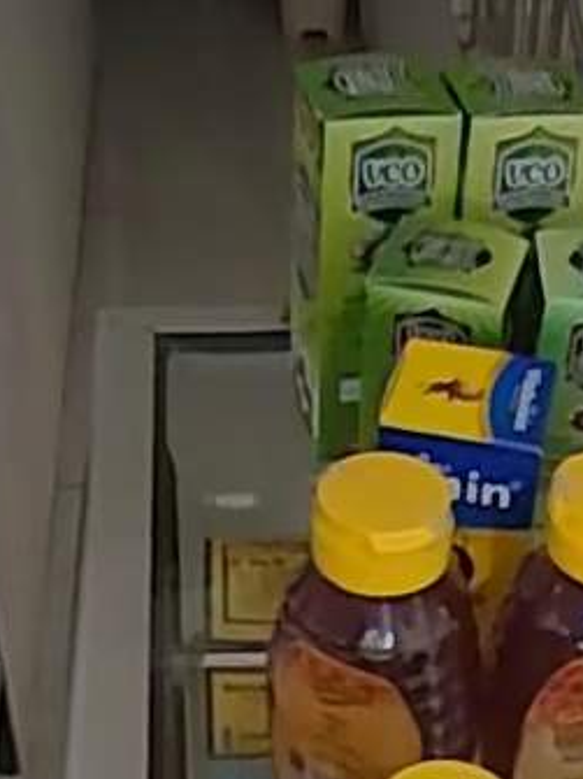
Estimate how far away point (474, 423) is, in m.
0.444
